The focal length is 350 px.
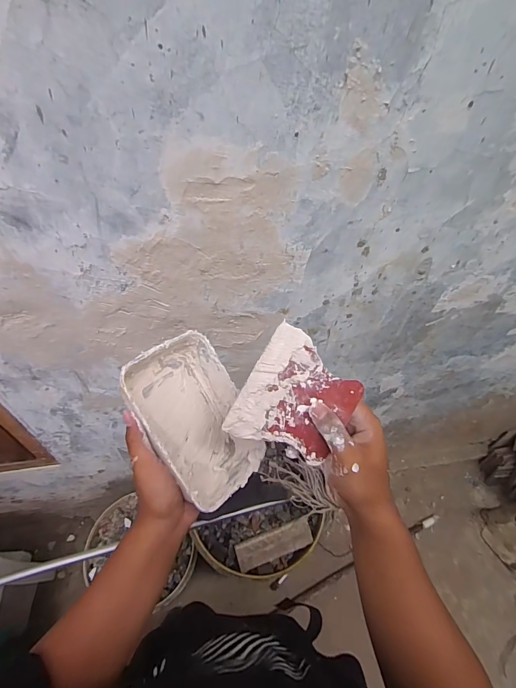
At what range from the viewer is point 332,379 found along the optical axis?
0.349m

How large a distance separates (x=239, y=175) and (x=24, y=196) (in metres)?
0.256

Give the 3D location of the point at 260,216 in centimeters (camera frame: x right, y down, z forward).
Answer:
(0.4, -17.6, 48.6)

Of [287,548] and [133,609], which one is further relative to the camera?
[287,548]

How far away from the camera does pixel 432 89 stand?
15.72 inches

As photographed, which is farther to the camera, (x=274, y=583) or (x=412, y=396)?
(x=274, y=583)

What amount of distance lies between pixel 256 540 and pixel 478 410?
0.962m

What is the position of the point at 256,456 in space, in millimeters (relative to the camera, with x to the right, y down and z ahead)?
(-2, 130, 408)

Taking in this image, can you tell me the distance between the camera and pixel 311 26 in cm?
33.9

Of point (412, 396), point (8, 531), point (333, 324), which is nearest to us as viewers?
point (333, 324)

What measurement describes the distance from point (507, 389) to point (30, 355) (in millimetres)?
1324

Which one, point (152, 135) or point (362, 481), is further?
point (152, 135)

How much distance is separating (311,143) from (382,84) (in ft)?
0.305

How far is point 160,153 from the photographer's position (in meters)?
0.402

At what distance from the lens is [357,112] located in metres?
0.404

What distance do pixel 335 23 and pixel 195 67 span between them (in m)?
0.142

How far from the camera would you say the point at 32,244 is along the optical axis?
18.23 inches

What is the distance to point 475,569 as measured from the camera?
144.3 cm

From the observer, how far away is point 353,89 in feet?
1.265

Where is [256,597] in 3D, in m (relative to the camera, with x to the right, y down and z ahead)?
(-0.006, 0.962, 1.336)

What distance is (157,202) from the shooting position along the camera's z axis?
1.463 ft

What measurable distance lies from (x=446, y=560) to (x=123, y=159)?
1780mm

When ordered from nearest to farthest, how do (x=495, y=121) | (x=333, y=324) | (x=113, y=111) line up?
1. (x=113, y=111)
2. (x=495, y=121)
3. (x=333, y=324)
